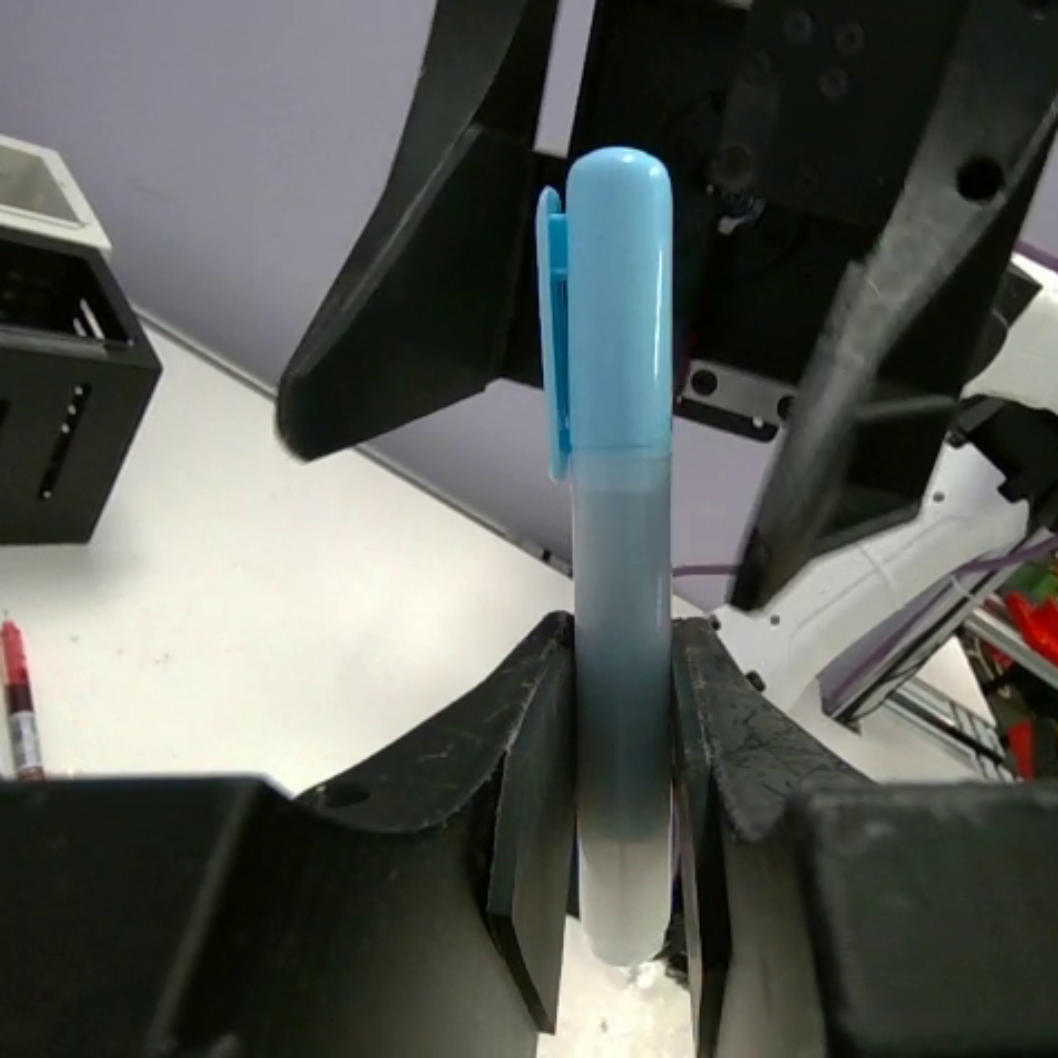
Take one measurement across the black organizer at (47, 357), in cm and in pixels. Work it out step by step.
Actual size ≈ 15.8 cm
Edge pixels: (51, 241), (51, 542)
Apparent size = 542 - 241 = 301 px
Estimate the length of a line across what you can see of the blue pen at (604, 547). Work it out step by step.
Actual size ≈ 11.0 cm
Edge pixels: (604, 150), (604, 958)
Apparent size = 958 - 150 = 808 px
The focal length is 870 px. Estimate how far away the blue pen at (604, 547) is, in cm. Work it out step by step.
Distance = focal length × actual size / apparent size = 870 × 11.0 / 808 = 11.8 cm
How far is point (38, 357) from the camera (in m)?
0.392
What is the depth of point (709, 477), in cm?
79.2
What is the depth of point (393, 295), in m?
0.138
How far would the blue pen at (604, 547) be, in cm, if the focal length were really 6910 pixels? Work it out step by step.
Distance = focal length × actual size / apparent size = 6910 × 11.0 / 808 = 94.1 cm
